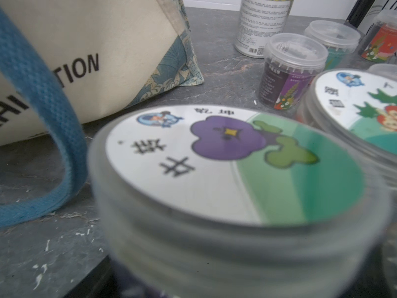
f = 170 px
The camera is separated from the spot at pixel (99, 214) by 0.14 meters.
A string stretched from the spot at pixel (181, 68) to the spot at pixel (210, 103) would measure 0.06 meters.
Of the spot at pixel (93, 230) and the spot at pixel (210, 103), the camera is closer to the spot at pixel (93, 230).
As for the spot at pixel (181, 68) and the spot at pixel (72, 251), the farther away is the spot at pixel (181, 68).
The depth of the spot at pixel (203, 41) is 0.34 meters.
